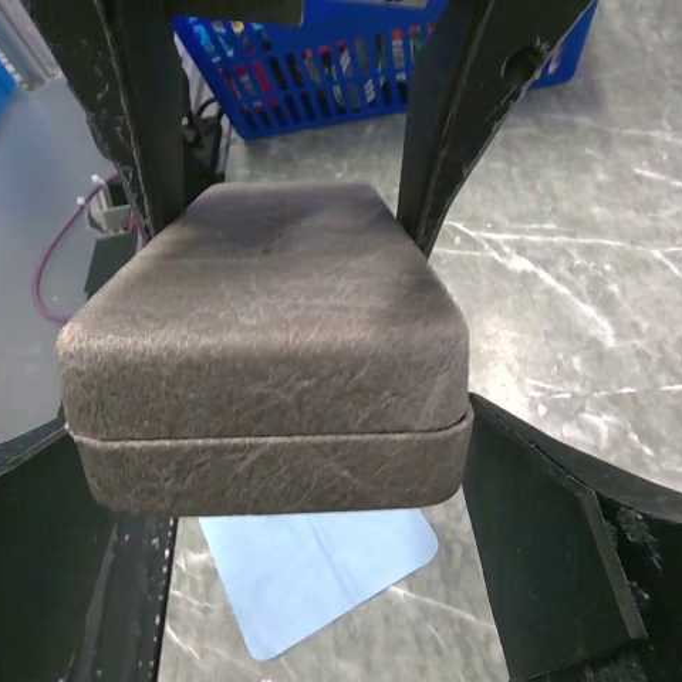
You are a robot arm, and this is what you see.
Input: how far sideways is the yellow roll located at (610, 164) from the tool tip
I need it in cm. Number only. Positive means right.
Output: no yellow roll in view
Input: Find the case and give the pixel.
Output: (266, 334)
